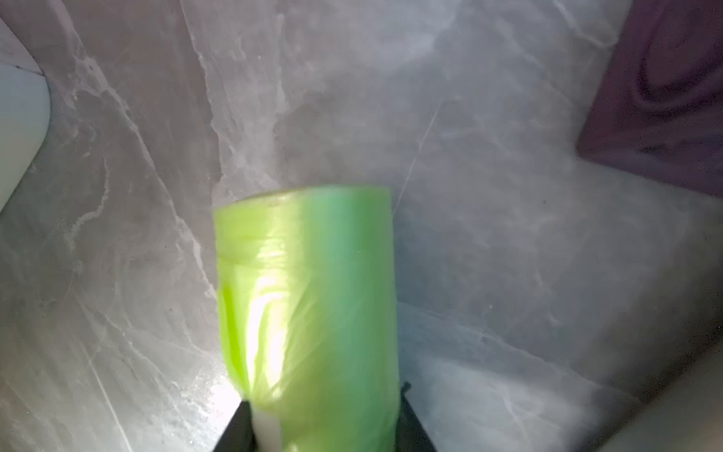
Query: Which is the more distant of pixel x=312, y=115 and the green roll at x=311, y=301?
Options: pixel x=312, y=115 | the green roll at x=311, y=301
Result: pixel x=312, y=115
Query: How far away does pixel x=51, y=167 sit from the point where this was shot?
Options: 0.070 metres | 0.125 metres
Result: 0.125 metres
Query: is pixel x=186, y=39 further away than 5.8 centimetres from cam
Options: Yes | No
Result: Yes
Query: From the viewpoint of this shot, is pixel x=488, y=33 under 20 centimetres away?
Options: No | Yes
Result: Yes
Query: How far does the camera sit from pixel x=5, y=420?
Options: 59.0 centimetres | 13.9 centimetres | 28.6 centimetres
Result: 13.9 centimetres
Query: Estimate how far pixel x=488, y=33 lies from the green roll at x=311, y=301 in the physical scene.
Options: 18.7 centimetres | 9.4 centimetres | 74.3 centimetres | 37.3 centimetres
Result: 9.4 centimetres
